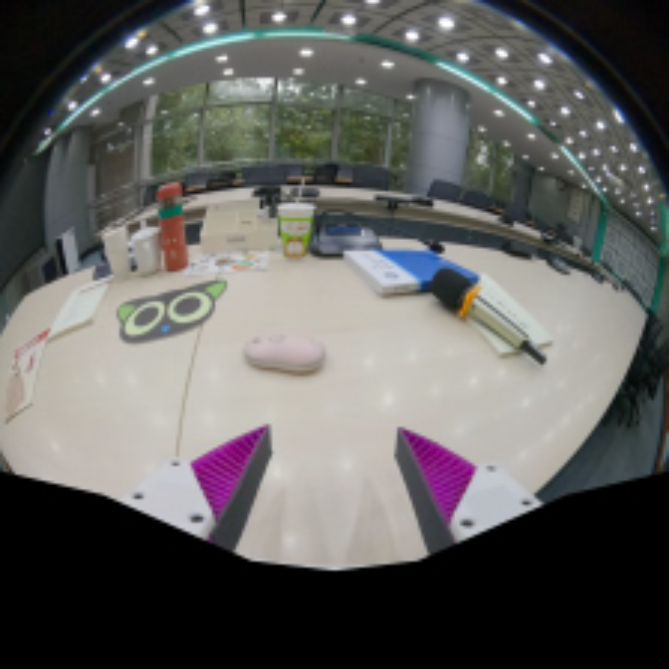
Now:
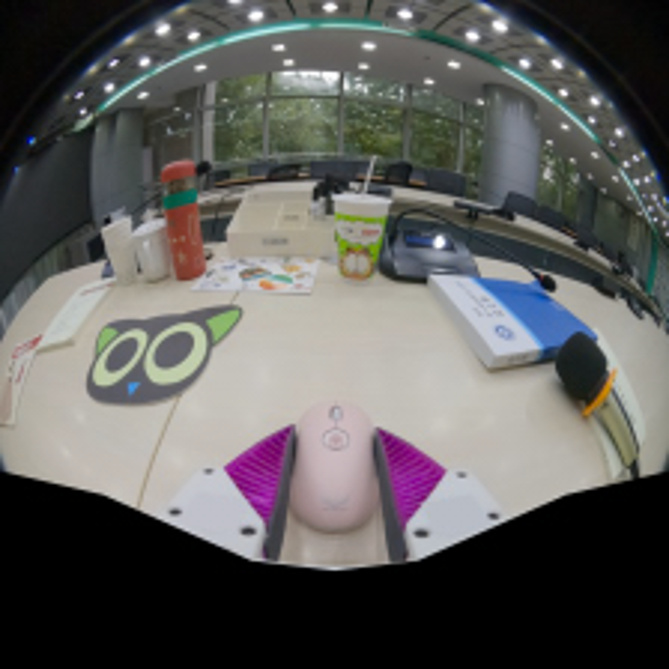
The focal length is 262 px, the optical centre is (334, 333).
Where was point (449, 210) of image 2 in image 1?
[370, 204]
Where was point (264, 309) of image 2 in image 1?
[240, 280]
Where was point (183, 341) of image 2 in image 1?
[193, 301]
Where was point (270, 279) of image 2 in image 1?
[238, 264]
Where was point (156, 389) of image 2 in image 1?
[184, 326]
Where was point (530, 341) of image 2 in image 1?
[410, 279]
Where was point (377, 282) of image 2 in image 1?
[309, 259]
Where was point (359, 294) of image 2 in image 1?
[298, 267]
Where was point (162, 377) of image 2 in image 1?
[186, 319]
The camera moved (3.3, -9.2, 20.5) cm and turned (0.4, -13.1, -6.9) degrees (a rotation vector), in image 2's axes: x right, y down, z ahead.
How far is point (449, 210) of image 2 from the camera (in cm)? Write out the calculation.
Same point in image 1: (370, 204)
Lens distortion: too large to triangulate
Depth by eye ≈ 135.1 cm
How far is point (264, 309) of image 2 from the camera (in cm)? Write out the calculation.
Same point in image 1: (240, 280)
Lens distortion: too large to triangulate
Depth by eye ≈ 34.5 cm
